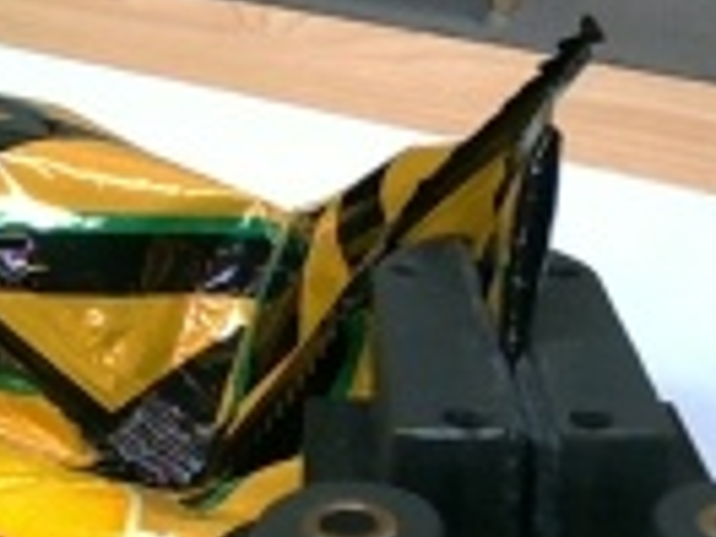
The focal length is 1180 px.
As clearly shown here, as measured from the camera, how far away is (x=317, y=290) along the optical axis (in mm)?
169

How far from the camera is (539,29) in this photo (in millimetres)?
1608

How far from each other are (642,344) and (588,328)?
0.275 meters

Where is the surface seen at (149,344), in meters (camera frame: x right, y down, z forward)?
(-0.028, 0.010, 0.160)

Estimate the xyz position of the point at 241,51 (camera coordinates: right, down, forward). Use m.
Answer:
(-0.053, -0.099, 0.539)

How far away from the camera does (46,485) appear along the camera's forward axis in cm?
13.3

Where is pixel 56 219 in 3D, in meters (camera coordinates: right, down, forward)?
(-0.040, -0.006, 0.156)

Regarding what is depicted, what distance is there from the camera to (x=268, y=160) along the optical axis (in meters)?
0.449

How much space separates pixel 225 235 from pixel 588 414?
0.092m

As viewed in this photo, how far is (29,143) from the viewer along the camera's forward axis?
161mm

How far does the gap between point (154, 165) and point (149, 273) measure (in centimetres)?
1.6

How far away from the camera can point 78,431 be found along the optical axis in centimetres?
15.3

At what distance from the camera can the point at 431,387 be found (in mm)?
85

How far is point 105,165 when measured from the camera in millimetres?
162

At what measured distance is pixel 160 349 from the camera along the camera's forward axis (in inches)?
6.31
